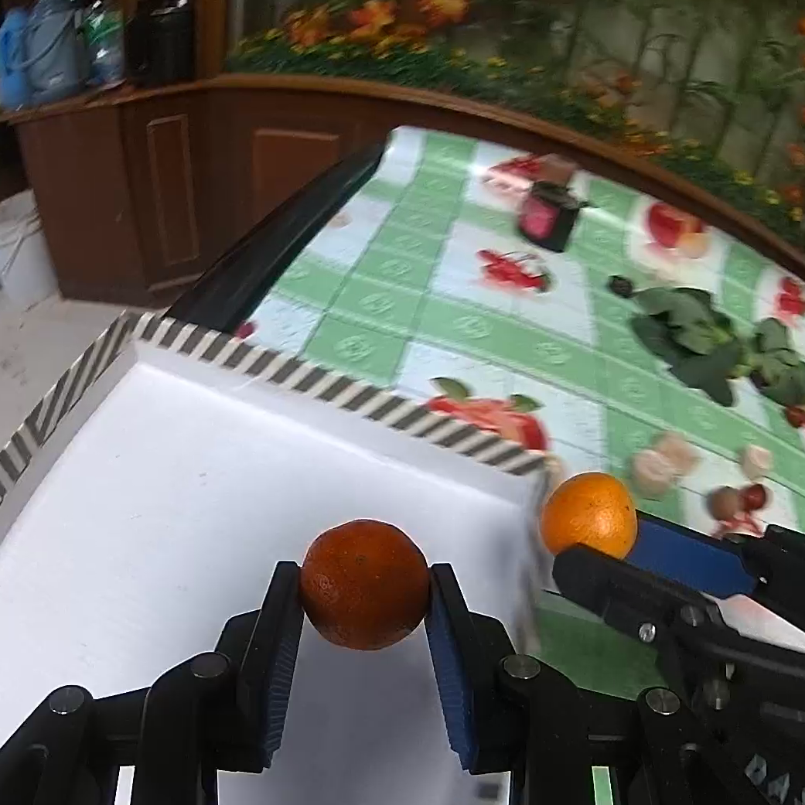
Prompt: Hooking the white tray seen at [197, 467] and towing it rightward across the picture would take it which way, toward the centre or away from the centre?
Response: Toward the centre

Prompt: Is it a mistake to think the brown round fruit seen at [365, 575] is larger in real life than the white bucket seen at [12, 237]?
Response: Yes

